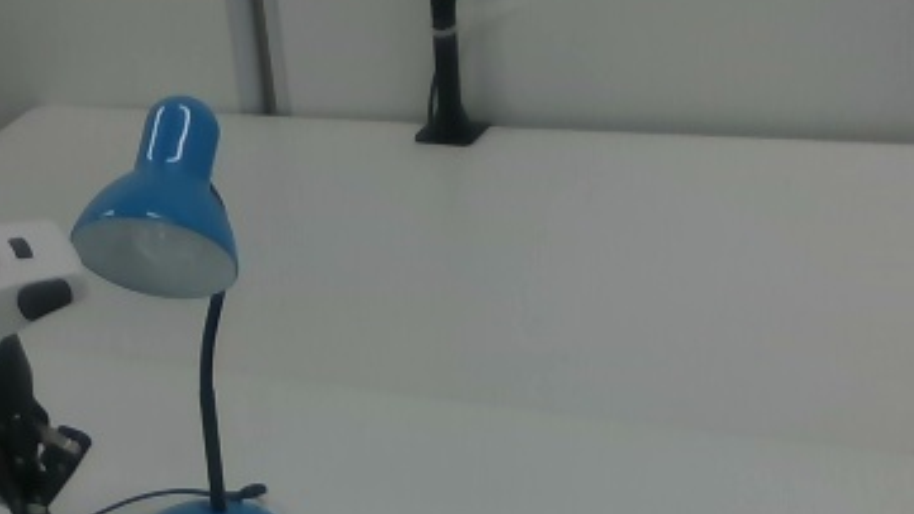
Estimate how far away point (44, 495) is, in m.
0.970
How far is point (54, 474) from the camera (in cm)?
94.9
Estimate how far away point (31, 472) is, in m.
0.994
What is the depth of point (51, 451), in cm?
94.6
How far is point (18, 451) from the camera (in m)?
0.947
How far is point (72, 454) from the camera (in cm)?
93.8
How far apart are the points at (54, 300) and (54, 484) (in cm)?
13.3
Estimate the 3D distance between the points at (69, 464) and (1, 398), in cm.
6.1
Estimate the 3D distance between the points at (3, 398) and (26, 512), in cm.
11.8
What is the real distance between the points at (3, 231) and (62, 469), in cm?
14.9
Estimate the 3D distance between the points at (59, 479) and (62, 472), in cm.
0.9
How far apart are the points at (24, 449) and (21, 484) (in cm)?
3.8
